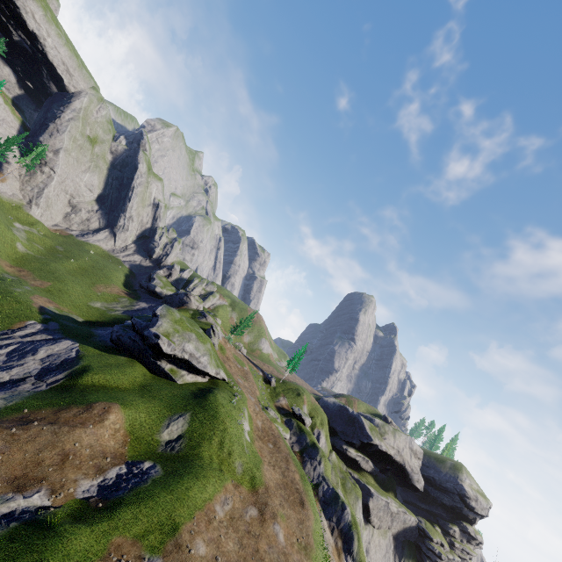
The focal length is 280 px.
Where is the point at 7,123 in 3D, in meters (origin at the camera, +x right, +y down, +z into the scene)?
(-62.85, -36.22, 64.56)

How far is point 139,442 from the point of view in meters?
24.4

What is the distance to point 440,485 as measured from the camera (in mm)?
64625

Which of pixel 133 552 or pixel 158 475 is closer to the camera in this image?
pixel 133 552

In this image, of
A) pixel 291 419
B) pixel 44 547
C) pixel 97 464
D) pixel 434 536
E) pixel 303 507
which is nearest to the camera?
pixel 44 547

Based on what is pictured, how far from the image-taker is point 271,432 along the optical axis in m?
38.2

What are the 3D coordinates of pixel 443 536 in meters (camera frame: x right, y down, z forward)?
(35.67, 56.36, 61.88)

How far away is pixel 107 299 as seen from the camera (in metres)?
55.8

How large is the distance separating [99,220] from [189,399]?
65666 mm

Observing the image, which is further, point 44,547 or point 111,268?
point 111,268

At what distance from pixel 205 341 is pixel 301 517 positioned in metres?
22.8

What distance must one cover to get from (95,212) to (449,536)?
4576 inches

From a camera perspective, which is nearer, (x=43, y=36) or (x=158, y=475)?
(x=158, y=475)

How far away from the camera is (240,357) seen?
5694cm

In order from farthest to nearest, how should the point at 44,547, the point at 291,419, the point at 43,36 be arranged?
the point at 43,36
the point at 291,419
the point at 44,547

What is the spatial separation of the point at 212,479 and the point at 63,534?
1088 centimetres

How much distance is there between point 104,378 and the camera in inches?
1135

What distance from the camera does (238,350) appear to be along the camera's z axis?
2448 inches

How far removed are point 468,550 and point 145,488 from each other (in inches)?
3177

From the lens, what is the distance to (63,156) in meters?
67.8

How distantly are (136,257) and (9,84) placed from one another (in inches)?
2100

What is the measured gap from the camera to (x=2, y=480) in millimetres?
16328

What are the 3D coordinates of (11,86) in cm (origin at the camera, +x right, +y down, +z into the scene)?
(-6920, -5001, 7225)
